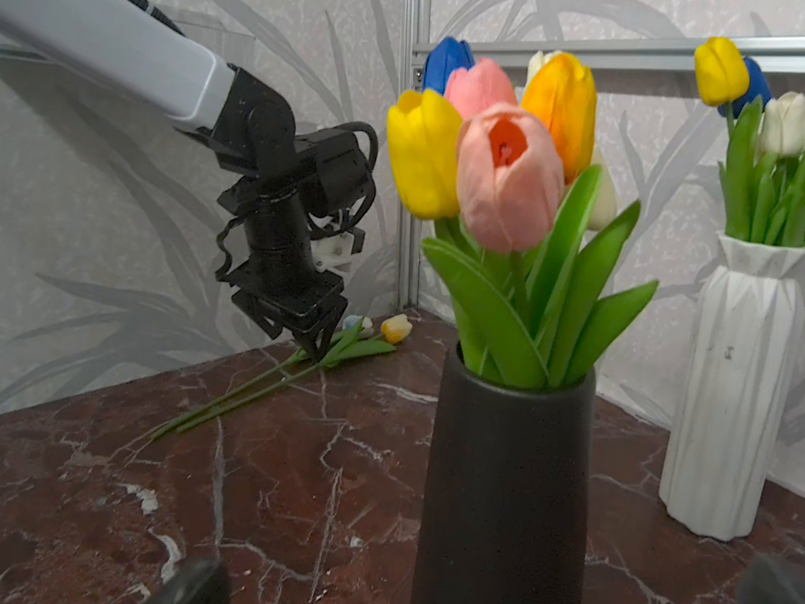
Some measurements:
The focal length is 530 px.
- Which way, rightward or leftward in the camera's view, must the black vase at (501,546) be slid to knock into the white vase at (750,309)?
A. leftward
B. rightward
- B. rightward
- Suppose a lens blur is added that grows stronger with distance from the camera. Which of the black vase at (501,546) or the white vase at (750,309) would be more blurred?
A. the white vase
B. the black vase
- A. the white vase
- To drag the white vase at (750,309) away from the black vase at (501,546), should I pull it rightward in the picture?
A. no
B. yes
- B. yes
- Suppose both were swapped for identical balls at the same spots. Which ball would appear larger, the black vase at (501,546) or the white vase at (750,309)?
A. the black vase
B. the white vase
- A. the black vase
